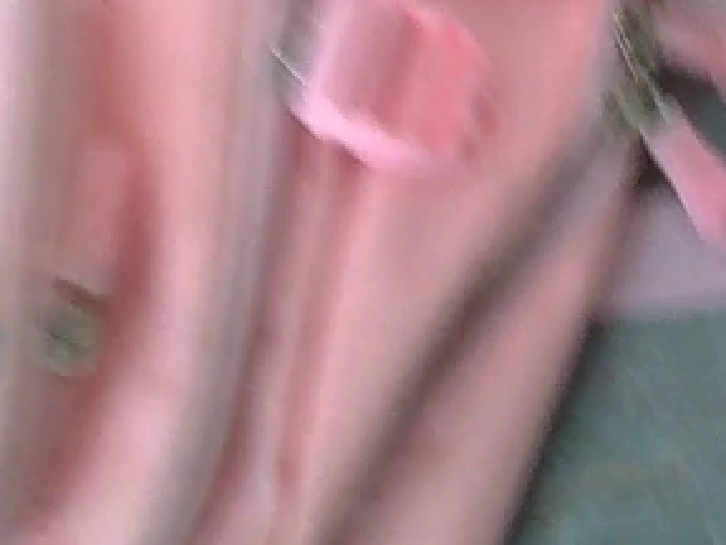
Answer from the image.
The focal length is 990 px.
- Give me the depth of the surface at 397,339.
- about 19.2 cm
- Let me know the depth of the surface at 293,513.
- about 18.6 cm
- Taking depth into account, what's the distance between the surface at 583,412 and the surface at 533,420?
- about 1.8 cm
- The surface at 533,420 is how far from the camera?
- about 20.6 cm
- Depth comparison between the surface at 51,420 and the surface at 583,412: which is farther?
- the surface at 583,412
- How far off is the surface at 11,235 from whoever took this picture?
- about 18.5 cm
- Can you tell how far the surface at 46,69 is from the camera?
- about 19.1 cm
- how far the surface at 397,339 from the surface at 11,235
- about 7.1 cm
